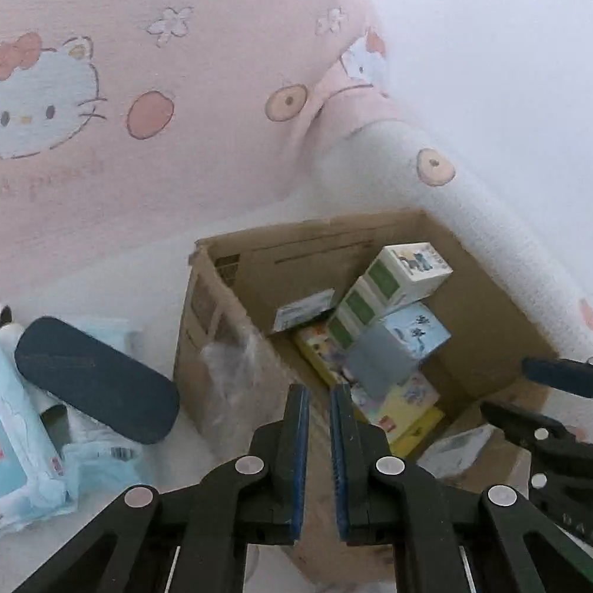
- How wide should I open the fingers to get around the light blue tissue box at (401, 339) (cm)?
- 6.3 centimeters
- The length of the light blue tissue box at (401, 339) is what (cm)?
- 11.4 centimeters
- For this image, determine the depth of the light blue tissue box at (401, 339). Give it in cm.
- 36.1 centimeters
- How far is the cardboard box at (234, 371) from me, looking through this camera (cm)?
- 22.0 centimeters
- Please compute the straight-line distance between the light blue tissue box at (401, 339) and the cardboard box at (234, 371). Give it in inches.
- 7.6 inches
